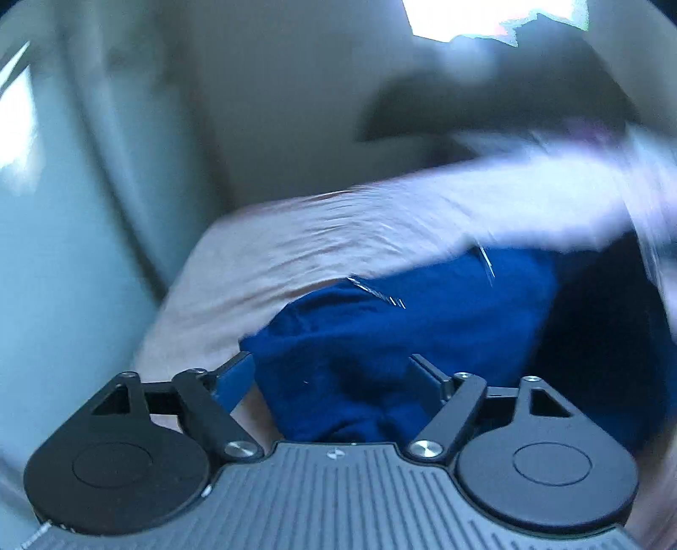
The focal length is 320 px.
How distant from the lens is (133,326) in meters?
0.746

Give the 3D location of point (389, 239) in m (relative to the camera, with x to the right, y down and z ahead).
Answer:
(0.089, -0.068, 0.488)

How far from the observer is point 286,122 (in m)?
1.391

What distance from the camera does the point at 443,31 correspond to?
1152mm

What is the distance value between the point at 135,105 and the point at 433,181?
3.223ft

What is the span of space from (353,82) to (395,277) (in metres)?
1.315

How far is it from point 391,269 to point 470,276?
4.14 inches

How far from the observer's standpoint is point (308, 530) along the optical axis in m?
0.038

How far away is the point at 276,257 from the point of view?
1.685 ft

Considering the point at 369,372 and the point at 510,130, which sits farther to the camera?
the point at 510,130

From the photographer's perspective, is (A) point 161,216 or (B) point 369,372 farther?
(A) point 161,216

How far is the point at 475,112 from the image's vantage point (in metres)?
1.356

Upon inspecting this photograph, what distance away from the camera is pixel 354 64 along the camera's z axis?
1.249 metres

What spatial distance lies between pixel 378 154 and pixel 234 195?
78.5cm

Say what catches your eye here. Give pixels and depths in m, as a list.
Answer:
- blue sweater (405, 329): 0.293 m

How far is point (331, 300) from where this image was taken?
373 mm

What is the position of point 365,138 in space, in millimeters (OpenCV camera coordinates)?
(162, -715, 1444)

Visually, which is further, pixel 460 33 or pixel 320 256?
pixel 460 33
